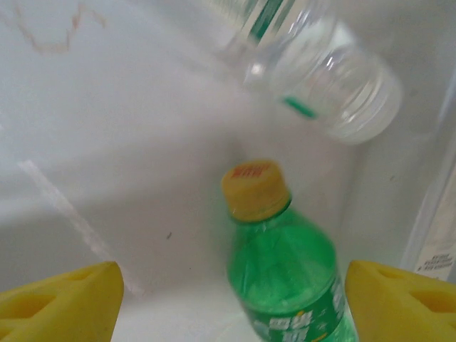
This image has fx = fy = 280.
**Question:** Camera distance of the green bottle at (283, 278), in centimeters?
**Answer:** Measured from the camera, the green bottle at (283, 278) is 13.3 cm away.

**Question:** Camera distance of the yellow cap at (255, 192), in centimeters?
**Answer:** Measured from the camera, the yellow cap at (255, 192) is 12.3 cm away.

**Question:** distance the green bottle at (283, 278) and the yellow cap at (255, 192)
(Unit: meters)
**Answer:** From the green bottle at (283, 278) to the yellow cap at (255, 192) it is 0.046 m.

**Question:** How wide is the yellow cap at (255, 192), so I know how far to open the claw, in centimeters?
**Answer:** For the yellow cap at (255, 192), the width is 2.8 cm.

